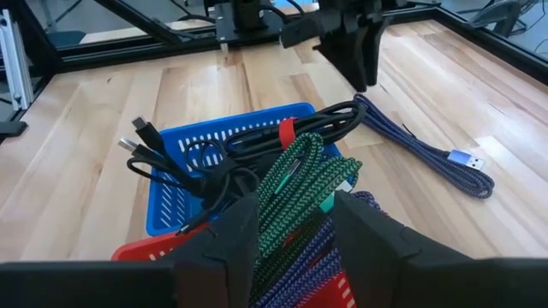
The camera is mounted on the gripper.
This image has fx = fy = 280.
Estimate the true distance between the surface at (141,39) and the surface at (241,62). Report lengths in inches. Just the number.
8.0
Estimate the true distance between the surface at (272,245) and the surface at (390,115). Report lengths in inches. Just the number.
10.3
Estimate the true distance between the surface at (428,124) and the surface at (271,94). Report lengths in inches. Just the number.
8.1
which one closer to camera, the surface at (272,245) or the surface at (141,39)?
surface at (272,245)
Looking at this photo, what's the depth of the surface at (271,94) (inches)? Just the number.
15.6
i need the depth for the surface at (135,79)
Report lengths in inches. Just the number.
17.8
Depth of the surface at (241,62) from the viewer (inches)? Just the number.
18.5
